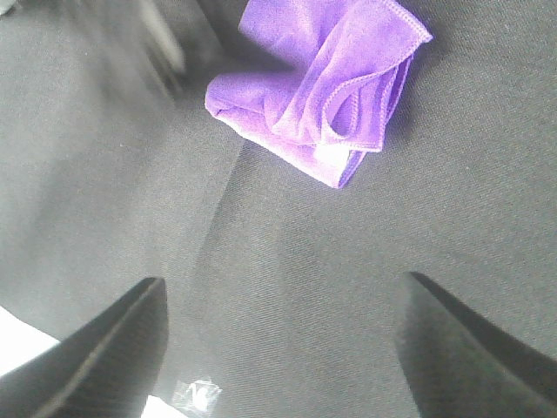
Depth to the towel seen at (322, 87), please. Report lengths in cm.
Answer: 30.3
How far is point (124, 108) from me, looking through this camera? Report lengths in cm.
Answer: 40.9
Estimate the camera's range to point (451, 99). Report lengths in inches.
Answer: 12.2
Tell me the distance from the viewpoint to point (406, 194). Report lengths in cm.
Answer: 32.4
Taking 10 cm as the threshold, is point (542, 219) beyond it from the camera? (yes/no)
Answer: Yes.
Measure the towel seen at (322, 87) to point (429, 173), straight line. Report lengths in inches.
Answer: 3.9
